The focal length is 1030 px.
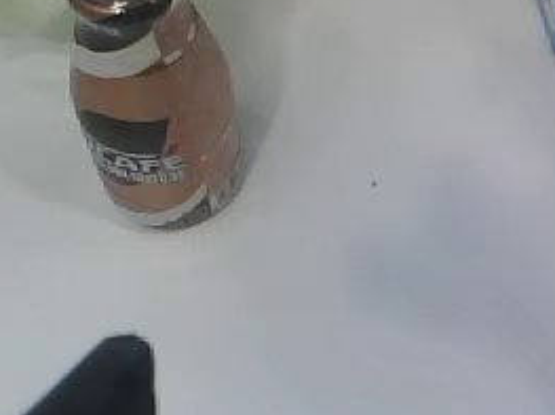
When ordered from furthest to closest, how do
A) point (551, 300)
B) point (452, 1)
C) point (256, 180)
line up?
point (452, 1) > point (256, 180) > point (551, 300)

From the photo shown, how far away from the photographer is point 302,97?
45.9 cm

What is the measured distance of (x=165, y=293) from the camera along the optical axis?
421 mm

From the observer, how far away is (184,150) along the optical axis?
0.375 m

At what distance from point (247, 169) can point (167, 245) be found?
0.047 metres

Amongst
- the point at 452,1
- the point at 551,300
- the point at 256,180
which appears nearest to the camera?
the point at 551,300

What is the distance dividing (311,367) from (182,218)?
0.078 metres

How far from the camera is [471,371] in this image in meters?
0.401

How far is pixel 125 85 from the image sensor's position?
34.3cm

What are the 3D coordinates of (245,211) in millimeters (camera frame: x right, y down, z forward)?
(-13, 2, 436)

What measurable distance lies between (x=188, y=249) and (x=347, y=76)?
0.351ft

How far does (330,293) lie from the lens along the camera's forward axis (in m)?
0.418

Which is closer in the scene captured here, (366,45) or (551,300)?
(551,300)

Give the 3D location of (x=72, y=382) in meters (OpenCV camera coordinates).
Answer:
(-0.020, 0.017, 0.108)

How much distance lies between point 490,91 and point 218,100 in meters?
0.144

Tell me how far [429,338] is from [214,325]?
0.277ft

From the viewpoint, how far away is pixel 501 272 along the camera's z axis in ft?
1.374

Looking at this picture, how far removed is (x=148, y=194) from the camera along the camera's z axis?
0.396 m

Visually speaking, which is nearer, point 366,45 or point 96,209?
point 96,209

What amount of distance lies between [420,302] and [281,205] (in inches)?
2.79

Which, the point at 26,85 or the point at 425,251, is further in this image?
the point at 26,85

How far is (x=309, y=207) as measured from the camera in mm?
435

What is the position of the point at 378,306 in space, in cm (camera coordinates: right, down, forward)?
(4.0, 3.9, 41.5)
